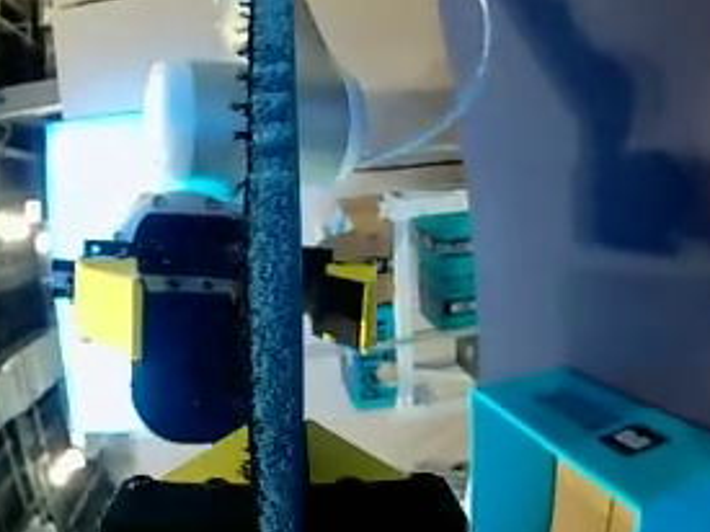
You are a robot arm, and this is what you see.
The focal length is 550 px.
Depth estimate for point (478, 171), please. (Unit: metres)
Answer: 0.94 m.
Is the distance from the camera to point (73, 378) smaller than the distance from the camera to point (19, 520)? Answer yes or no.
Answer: Yes.
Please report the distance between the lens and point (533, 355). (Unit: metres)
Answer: 0.80 m.
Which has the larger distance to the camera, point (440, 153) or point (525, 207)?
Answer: Point (440, 153).
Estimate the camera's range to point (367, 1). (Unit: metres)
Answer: 2.04 m.
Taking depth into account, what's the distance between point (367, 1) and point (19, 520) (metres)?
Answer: 6.74 m.
